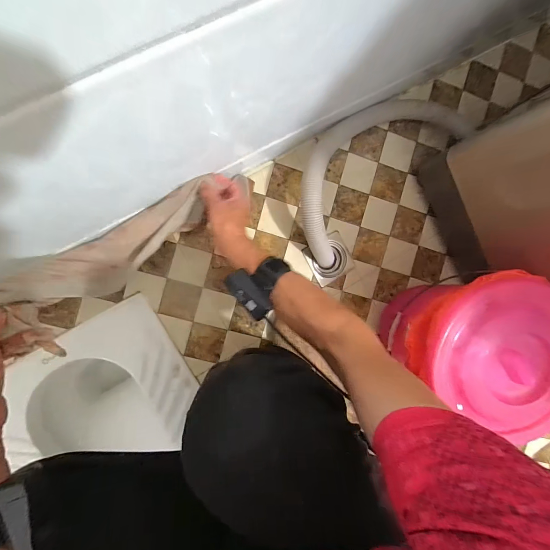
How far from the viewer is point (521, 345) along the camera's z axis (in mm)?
430

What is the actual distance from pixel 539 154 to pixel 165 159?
54.3cm

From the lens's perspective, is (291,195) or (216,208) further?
(291,195)

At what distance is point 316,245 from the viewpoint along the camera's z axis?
21.69 inches

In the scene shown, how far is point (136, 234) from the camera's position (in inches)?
19.28

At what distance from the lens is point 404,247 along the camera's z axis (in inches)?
25.81

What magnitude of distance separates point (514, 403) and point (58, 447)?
2.769ft

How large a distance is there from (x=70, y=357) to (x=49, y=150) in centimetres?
46.2

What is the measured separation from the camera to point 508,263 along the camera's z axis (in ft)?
2.308

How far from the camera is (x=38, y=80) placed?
17.0 centimetres

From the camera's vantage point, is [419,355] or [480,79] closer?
[419,355]

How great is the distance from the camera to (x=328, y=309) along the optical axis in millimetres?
363

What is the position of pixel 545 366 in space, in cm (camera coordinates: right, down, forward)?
(38.4, 13.1, 43.1)

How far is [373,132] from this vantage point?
636 mm

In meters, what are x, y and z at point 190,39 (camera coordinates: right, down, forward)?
(-0.058, -0.161, 0.200)

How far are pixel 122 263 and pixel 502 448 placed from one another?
0.527 meters

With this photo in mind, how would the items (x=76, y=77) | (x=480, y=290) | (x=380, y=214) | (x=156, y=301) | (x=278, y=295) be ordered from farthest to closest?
(x=380, y=214) → (x=156, y=301) → (x=480, y=290) → (x=278, y=295) → (x=76, y=77)

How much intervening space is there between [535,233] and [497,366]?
35.4 cm

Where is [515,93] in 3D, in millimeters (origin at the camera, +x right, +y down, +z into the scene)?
(534, -403, 679)

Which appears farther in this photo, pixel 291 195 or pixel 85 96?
pixel 291 195

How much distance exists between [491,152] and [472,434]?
0.512 m

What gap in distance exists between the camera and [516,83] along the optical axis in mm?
677

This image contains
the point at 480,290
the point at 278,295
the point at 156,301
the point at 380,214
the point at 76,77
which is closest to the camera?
the point at 76,77
